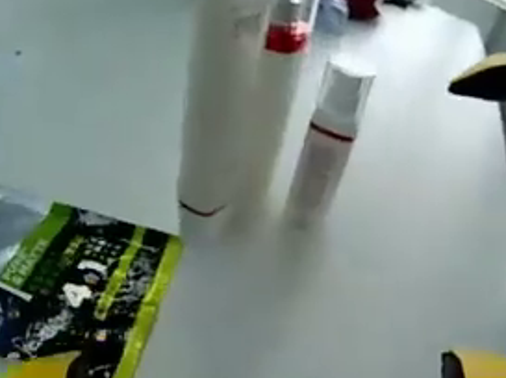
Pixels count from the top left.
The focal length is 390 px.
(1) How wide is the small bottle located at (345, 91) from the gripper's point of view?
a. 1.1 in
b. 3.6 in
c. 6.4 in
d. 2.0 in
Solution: a
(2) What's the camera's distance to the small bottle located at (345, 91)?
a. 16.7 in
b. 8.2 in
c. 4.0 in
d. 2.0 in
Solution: b
